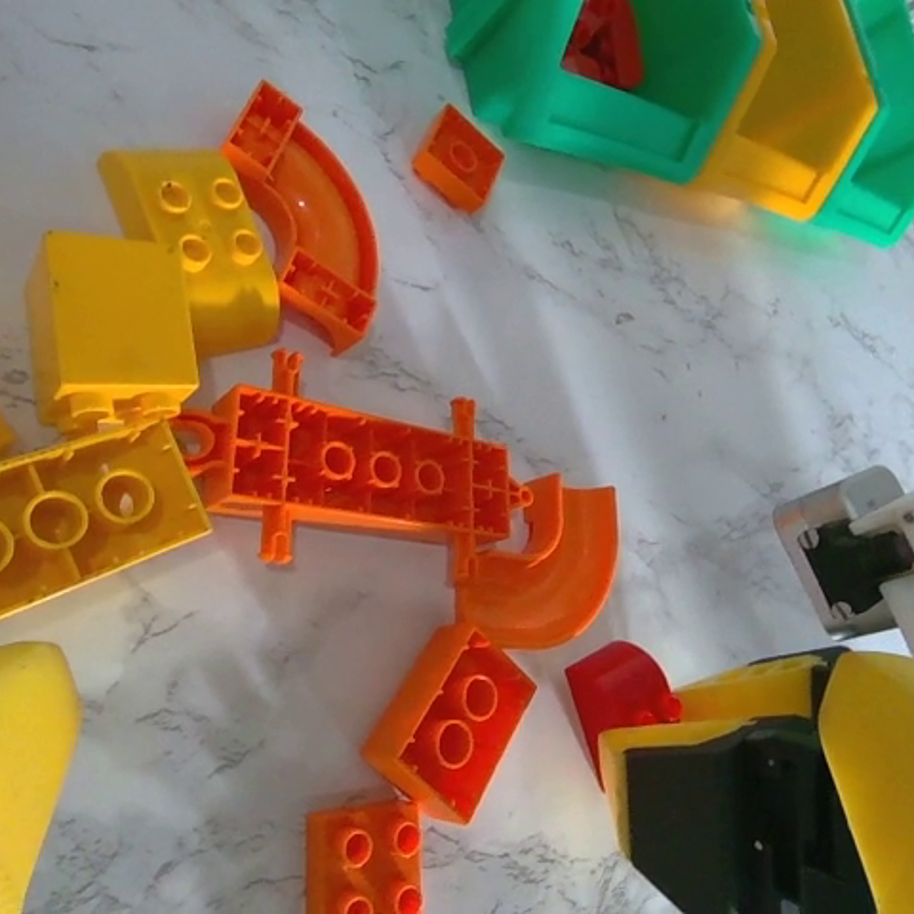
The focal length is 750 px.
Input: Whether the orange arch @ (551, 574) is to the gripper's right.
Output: yes
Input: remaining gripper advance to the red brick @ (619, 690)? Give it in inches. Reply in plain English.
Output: Along the gripper's pointing direction, the red brick @ (619, 690) lies ahead of the fingertips by 4.8 inches.
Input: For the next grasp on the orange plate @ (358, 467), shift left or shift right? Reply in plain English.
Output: The side of the gripper that the orange plate @ (358, 467) is on is the left.
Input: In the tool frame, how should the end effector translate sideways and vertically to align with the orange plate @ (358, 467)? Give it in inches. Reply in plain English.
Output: To center the orange plate @ (358, 467) on the tool axis, the gripper moves 1.1 inches to the left and 1.5 inches down.
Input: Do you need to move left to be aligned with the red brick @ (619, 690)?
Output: no
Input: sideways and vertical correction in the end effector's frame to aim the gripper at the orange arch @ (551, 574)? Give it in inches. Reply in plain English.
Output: The alignment correction needed for the orange arch @ (551, 574) in the gripper frame is 1.4 inches to the right and 3.7 inches down.
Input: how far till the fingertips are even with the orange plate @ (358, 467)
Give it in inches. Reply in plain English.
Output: Moving straight along its axis, the tool tip reaches the level of the orange plate @ (358, 467) after 4.7 inches.
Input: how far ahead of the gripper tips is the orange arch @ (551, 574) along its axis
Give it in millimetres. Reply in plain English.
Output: Ignoring sideways offset, the orange arch @ (551, 574) is ahead of the fingertips along the approach axis by 141 millimetres.
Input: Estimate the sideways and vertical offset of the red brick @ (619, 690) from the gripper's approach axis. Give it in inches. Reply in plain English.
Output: The sideways and vertical offset from the gripper's axis to the red brick @ (619, 690) is 2.4 inches to the right and 5.2 inches down.
